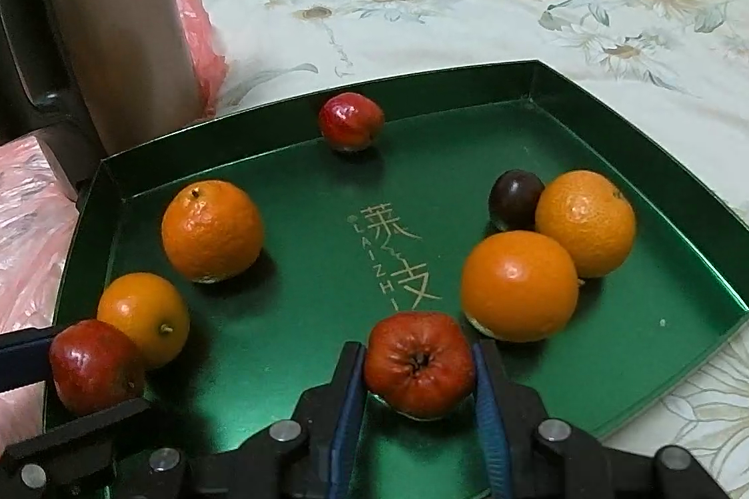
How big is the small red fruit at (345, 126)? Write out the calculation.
Real size ≈ 3.4 cm
Edges: (331, 147), (366, 97)
Size in pixels = √((366 − 331)² + (147 − 97)²) = 61 px
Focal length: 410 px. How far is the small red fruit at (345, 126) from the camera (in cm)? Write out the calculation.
Distance = focal length × real size / size in pixels = 410 × 3.4 / 61 = 22.9 cm
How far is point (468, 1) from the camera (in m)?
0.430
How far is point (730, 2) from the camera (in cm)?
35.6
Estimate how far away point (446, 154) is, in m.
0.231
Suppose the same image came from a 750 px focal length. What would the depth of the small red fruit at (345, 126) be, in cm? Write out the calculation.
Distance = focal length × real size / size in pixels = 750 × 3.4 / 61 = 41.8 cm
